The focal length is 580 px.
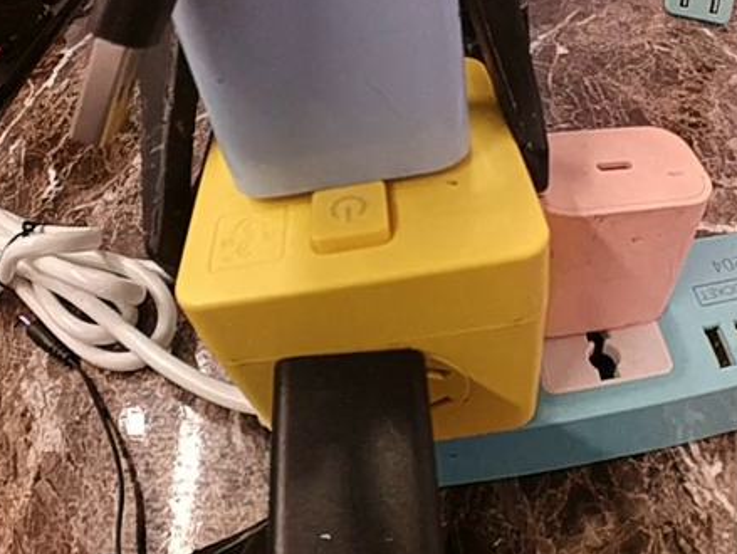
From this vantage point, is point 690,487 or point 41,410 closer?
point 690,487

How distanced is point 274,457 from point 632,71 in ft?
0.837

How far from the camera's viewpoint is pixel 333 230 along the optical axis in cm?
8.6

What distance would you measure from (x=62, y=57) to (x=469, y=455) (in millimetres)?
411

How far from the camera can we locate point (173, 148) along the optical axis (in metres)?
0.109

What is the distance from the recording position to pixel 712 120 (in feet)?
0.726

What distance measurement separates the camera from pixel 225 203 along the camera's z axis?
0.098 metres

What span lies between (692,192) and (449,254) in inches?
2.50

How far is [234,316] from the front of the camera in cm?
8.7

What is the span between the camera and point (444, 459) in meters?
0.137

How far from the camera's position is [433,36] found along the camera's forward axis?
78 millimetres

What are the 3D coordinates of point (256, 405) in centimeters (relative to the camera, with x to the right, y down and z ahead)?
(-2.1, 2.4, 10.6)

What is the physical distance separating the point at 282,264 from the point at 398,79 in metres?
0.033

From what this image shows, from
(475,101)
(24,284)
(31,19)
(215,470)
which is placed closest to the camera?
(475,101)

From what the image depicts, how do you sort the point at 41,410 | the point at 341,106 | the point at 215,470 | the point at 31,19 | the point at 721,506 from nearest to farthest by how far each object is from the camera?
the point at 341,106 < the point at 721,506 < the point at 215,470 < the point at 41,410 < the point at 31,19

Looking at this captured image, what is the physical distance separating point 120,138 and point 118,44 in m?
0.252

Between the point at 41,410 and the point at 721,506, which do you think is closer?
the point at 721,506

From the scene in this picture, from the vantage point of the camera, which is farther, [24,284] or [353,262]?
[24,284]

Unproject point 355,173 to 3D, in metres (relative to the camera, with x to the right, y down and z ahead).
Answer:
(-0.002, -0.017, 0.092)

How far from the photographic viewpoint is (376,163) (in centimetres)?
9.1

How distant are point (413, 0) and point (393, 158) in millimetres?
26

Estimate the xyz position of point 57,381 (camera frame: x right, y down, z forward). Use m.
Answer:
(-0.117, 0.040, 0.194)

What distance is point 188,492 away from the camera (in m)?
0.161
